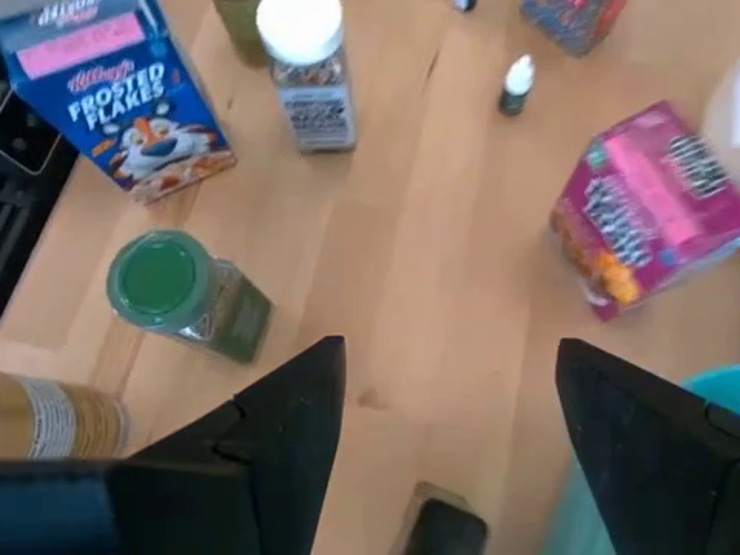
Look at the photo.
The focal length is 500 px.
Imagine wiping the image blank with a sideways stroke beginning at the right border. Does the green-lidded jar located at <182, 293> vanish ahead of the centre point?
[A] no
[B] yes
[A]
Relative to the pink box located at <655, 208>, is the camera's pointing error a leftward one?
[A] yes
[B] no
[A]
